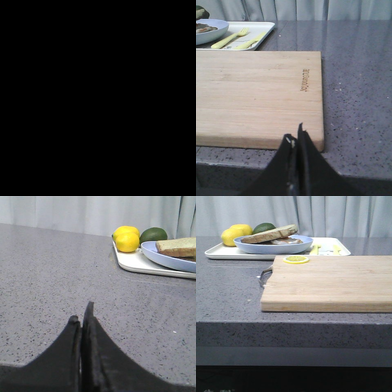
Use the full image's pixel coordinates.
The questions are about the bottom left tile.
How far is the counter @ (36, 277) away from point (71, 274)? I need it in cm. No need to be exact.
My estimate is 7 cm.

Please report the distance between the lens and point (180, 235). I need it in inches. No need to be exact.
30 in.

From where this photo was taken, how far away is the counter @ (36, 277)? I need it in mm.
Looks like 356 mm.

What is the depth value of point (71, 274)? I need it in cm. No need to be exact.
It's roughly 39 cm from the lens.

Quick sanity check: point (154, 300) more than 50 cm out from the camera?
No

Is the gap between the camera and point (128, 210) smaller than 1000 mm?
Yes

